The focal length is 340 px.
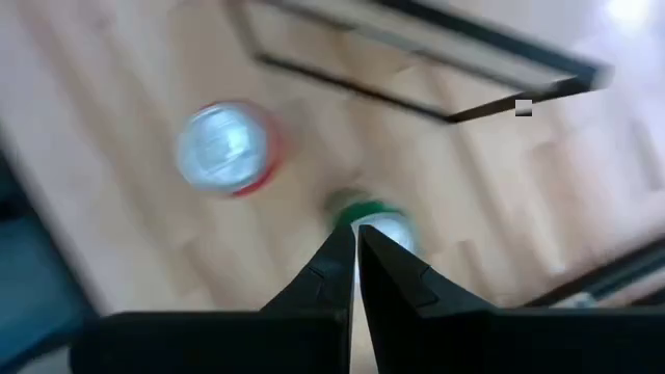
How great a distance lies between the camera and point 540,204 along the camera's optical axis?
1.151 feet

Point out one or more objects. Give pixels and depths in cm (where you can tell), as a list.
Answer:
- red can (221, 148): 21.1 cm
- green-rimmed can (376, 222)

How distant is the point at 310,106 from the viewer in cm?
33.0

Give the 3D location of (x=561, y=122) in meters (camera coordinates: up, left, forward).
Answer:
(0.063, -0.238, 0.345)

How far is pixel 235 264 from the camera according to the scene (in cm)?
33.9

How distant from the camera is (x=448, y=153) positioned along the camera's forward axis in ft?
1.12

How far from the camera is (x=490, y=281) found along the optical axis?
355mm

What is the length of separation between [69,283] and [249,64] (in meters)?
0.28

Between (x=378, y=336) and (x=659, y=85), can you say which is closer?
(x=378, y=336)

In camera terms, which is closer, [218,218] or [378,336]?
[378,336]

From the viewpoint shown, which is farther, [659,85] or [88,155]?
[659,85]

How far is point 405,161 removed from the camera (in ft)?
1.11

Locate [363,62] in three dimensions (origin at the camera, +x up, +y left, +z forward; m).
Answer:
(0.118, -0.032, 0.330)

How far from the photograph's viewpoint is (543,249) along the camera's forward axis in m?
0.35

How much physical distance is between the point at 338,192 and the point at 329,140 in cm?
5.2

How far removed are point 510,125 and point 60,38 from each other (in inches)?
17.44

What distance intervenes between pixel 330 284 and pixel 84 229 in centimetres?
35.5

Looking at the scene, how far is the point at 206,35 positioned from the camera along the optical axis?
31.9 centimetres
